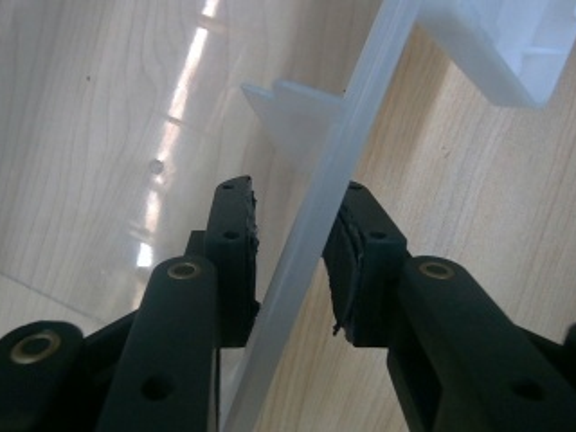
Quick one: pixel (503, 157) or pixel (328, 173), which is farther out from the camera? Format: JSON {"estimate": "pixel (503, 157)"}
Tell me the distance from the viewpoint to pixel (362, 288). Give it in centimetres. Format: JSON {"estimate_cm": 8.1}
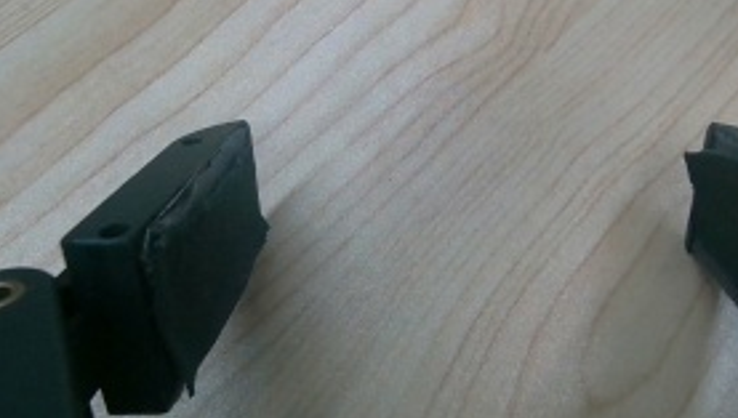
Tell me the distance from the viewpoint to pixel (536, 270). Give it in centimetres. Format: JSON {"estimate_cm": 9.8}
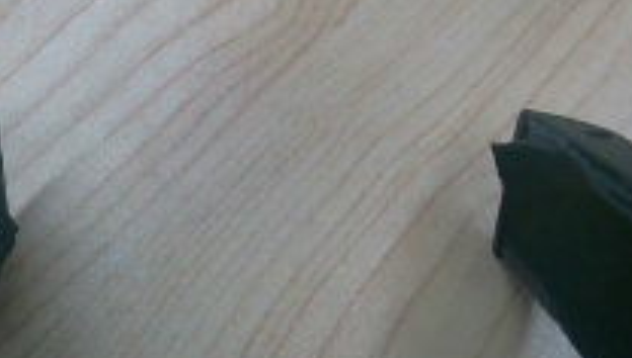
Tell me the distance from the viewpoint to pixel (284, 235). Give it in centimetres. Format: JSON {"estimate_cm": 10.3}
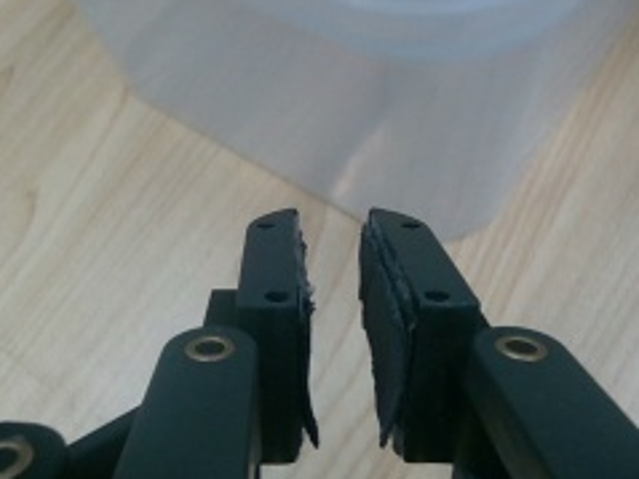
Tell me the distance from the viewpoint to pixel (191, 180). Give it in centimetres. Format: JSON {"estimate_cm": 22.2}
